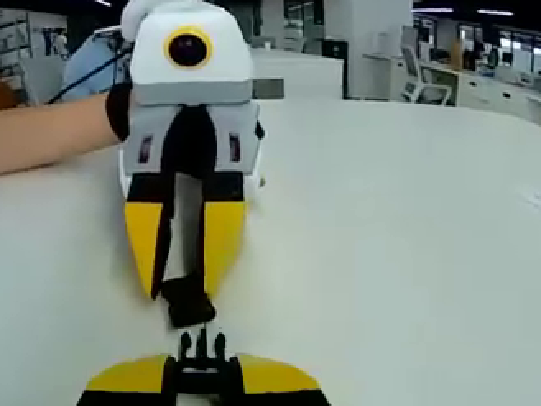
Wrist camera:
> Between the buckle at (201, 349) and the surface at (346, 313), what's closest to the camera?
The buckle at (201, 349)
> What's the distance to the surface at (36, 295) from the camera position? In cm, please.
15.8 cm
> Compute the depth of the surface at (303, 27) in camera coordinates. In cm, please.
517.0 cm
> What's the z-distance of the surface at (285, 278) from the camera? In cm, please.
19.4 cm
